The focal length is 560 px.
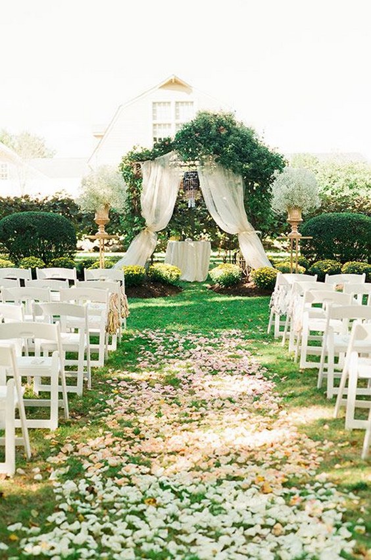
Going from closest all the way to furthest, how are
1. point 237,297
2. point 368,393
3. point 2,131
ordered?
point 368,393 < point 237,297 < point 2,131

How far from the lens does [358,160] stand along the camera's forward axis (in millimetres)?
37031

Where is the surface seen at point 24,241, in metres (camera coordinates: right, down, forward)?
(-4.25, -1.02, 14.79)

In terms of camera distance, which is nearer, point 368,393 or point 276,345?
point 368,393

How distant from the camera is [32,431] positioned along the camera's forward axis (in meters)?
4.69

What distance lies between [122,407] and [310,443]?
1.84 meters

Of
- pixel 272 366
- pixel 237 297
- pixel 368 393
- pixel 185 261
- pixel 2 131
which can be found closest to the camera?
pixel 368 393

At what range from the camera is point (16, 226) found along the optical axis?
14.7 metres

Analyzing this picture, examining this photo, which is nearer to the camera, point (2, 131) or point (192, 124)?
point (192, 124)

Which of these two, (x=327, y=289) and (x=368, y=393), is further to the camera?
(x=327, y=289)

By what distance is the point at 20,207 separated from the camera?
1664cm

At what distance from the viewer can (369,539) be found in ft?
9.84

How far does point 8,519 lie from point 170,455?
4.38 feet

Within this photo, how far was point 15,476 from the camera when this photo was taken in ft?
12.6

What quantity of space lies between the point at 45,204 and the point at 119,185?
5005 millimetres

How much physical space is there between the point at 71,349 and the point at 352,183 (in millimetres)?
24845

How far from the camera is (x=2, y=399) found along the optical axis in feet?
13.0

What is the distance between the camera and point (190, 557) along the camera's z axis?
2.90 meters

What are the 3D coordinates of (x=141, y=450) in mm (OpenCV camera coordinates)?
(-337, 1314, 4332)

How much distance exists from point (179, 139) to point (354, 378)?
33.2 feet

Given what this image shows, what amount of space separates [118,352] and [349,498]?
454 centimetres

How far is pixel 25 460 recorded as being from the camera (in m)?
4.11

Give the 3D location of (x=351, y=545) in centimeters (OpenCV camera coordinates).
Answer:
(86, 138, 292)
